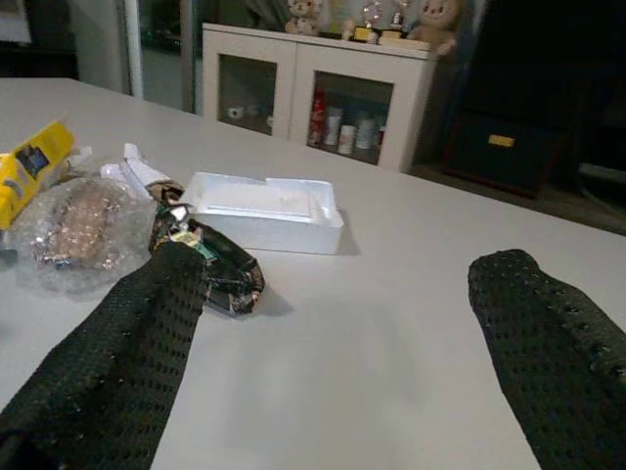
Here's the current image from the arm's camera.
From the viewpoint of this photo, the spot at pixel <367, 405> is 212 millimeters away.
The spot at pixel <313, 257> is at a depth of 353 millimeters.
The distance from the camera to the spot at pixel <278, 131> is 1197 millimeters.
